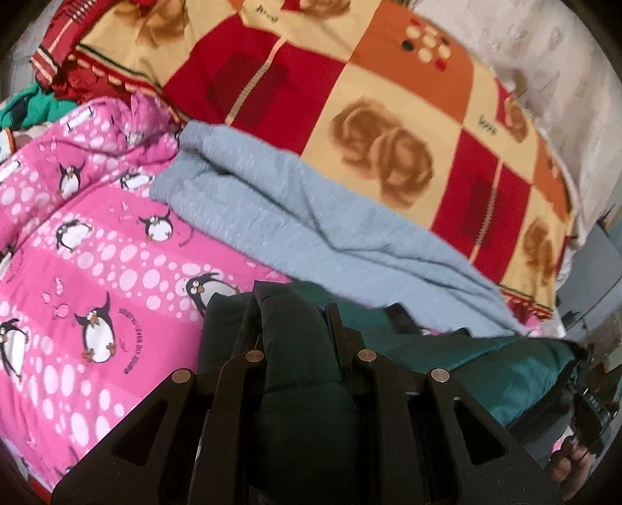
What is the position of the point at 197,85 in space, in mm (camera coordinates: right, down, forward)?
(-174, -269, 282)

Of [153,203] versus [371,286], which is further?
[371,286]

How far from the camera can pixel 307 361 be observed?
0.273 ft

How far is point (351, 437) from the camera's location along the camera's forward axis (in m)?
0.060

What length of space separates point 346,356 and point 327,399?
21 millimetres

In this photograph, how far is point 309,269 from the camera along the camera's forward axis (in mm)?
294

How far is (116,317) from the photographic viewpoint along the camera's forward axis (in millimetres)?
146

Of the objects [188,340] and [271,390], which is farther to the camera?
[188,340]

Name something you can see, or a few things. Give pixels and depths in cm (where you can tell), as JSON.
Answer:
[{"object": "grey garment", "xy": [311, 217], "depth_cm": 33.1}, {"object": "green jacket", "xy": [485, 373]}]

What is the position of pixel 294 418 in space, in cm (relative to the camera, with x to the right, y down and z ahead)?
(-0.4, 5.3, 6.4)

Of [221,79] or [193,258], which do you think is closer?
[193,258]

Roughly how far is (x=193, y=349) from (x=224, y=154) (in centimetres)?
24.9

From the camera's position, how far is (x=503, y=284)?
1.495 feet

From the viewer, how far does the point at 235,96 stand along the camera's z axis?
0.324 metres

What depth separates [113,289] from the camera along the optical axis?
0.161m

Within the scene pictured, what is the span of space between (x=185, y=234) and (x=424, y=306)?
36.7cm

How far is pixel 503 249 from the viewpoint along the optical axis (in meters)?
0.435

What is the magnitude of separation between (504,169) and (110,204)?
2.411 feet
